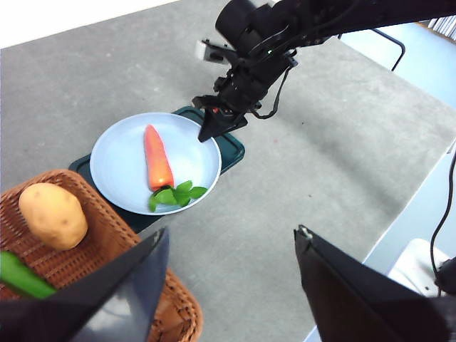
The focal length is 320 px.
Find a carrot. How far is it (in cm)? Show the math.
Position in the image: (159, 170)
Endpoints: (146, 159), (165, 154)
Apparent size = sqrt((165 - 146)**2 + (159 - 154)**2) = 20 px
True size ~ 3.2 cm
Distance from the camera = focal length * true size / apparent size = 320 * 3.2 / 20 = 51.2 cm
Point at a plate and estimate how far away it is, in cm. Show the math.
Position in the image: (117, 158)
Endpoints: (90, 163), (221, 163)
Apparent size = 221 - 90 = 131 px
True size ~ 20.7 cm
Distance from the camera = focal length * true size / apparent size = 320 * 20.7 / 131 = 50.6 cm
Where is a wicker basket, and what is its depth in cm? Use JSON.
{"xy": [178, 322], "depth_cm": 37.3}
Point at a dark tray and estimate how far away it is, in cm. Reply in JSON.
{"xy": [231, 149], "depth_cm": 61.2}
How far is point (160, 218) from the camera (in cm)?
49.9
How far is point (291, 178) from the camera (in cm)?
59.4
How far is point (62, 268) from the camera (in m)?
0.417
